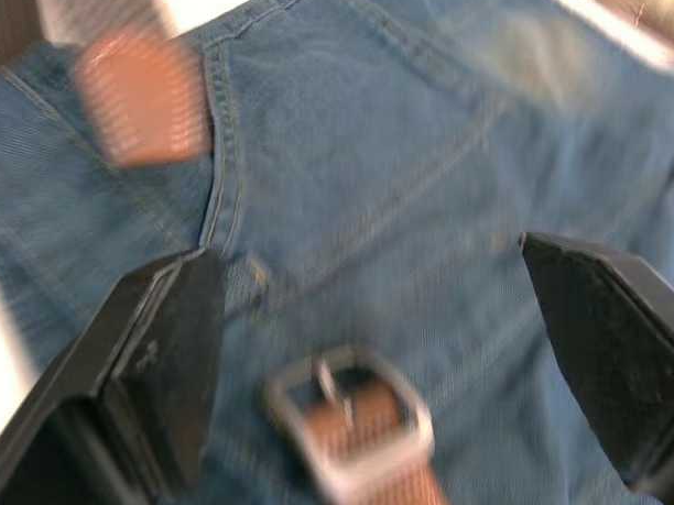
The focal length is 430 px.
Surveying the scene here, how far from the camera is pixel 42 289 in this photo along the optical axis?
0.151m

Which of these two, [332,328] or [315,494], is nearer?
[315,494]

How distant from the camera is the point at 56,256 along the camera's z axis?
0.510ft

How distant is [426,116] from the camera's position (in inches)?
10.17

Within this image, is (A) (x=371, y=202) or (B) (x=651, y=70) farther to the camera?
(B) (x=651, y=70)

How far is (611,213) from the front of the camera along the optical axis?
0.246 meters

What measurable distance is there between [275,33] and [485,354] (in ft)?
0.704

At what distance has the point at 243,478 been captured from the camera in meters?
0.132

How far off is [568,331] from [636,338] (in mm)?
18

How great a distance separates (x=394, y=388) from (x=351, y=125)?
0.480 feet

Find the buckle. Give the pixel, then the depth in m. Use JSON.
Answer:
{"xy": [350, 408], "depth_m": 0.140}

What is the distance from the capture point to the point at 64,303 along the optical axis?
149 millimetres

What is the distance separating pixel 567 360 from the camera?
0.273ft

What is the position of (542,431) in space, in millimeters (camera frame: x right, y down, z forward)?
(79, 69, 165)

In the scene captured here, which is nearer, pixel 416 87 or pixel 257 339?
pixel 257 339

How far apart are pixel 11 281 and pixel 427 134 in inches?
8.27

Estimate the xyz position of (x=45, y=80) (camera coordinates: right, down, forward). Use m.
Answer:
(-0.131, -0.077, 0.191)

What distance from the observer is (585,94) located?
0.310 metres
